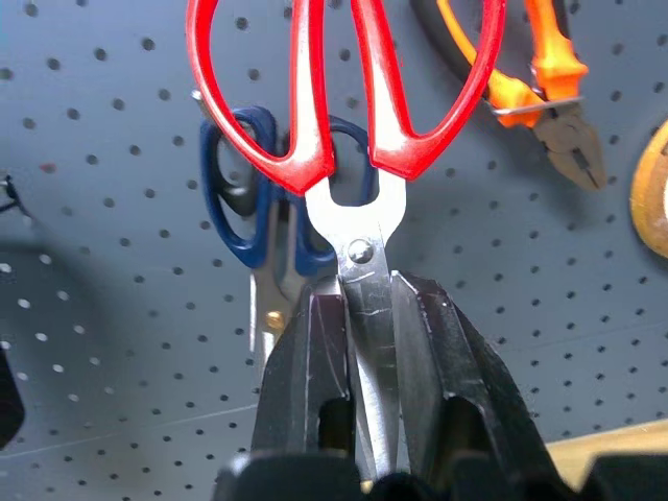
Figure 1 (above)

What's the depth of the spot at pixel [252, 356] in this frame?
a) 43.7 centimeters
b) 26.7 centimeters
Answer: b) 26.7 centimeters
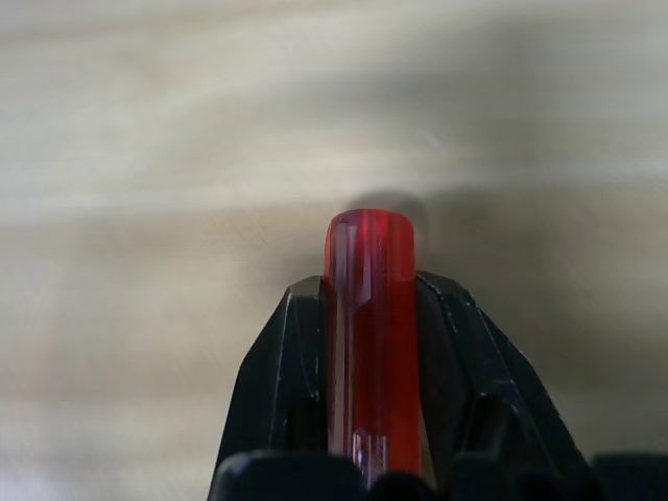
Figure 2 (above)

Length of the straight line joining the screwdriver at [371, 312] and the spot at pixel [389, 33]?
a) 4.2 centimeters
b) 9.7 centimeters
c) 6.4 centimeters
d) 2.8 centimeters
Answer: b) 9.7 centimeters
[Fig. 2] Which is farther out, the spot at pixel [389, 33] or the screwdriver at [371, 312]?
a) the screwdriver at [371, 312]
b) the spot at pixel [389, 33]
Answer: b) the spot at pixel [389, 33]
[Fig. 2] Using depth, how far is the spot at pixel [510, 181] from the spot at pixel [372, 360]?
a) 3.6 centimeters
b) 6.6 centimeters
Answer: b) 6.6 centimeters
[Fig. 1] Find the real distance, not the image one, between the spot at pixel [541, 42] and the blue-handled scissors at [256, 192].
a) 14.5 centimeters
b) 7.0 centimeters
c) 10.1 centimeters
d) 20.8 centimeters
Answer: a) 14.5 centimeters
